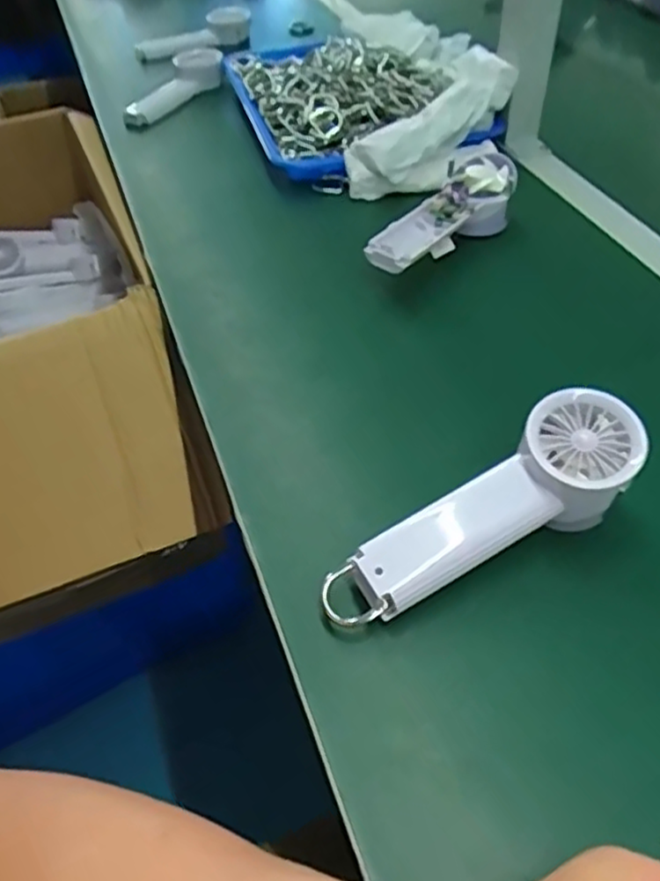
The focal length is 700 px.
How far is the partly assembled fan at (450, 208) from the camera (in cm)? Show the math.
Edge pixels: (506, 155), (390, 274)
True span ≈ 14.3 cm
Span in the image = √((506 − 390)² + (274 − 155)²) = 166 px
Depth = focal length × true span ÷ span in the image = 700 × 14.3 ÷ 166 = 60.3 cm
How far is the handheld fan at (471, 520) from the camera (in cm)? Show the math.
Edge pixels: (337, 627), (620, 400)
True span ≈ 20.1 cm
Span in the image = √((620 − 337)² + (627 − 400)²) = 363 px
Depth = focal length × true span ÷ span in the image = 700 × 20.1 ÷ 363 = 38.8 cm
